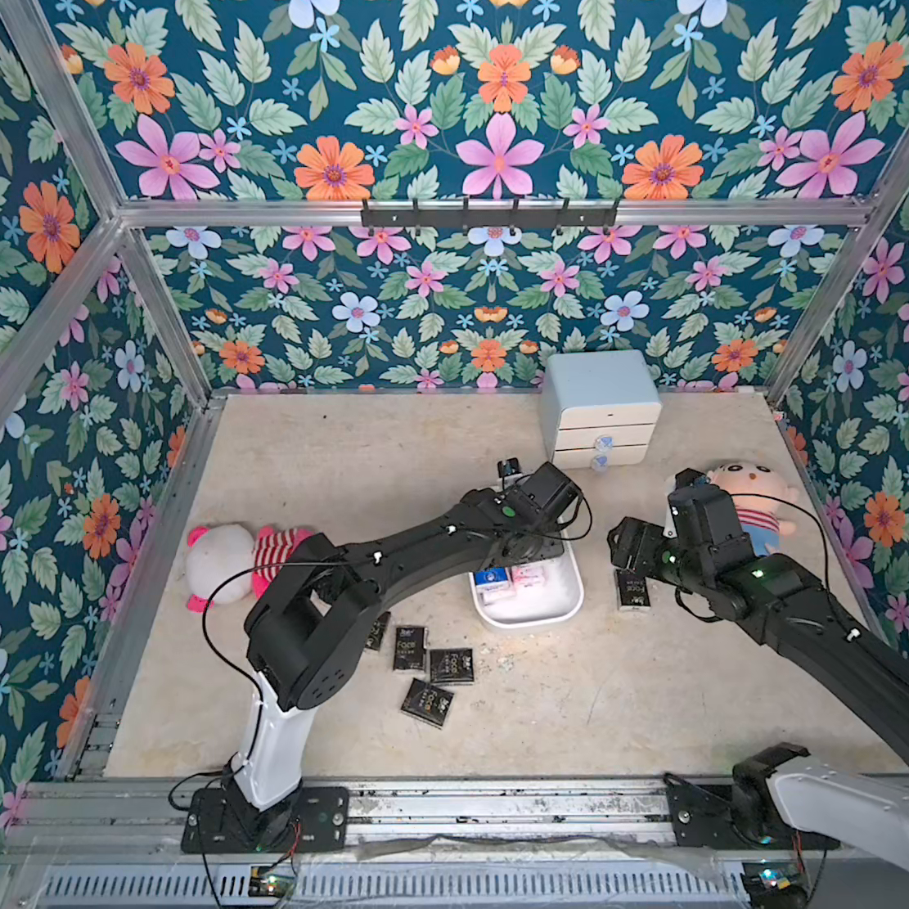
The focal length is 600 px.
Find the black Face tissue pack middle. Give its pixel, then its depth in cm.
(408, 654), 86.7 cm
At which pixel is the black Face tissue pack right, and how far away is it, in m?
(456, 663), 0.856 m
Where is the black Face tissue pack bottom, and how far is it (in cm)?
(425, 699), 82.5 cm
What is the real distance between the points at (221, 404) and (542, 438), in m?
0.65
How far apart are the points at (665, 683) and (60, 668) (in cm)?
86.8
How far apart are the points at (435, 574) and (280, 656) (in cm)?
15.8
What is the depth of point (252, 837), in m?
0.65
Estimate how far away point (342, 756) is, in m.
0.82
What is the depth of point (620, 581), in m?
0.94
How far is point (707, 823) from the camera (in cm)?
74.4
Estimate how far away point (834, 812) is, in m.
0.57
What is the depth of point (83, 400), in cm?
90.5
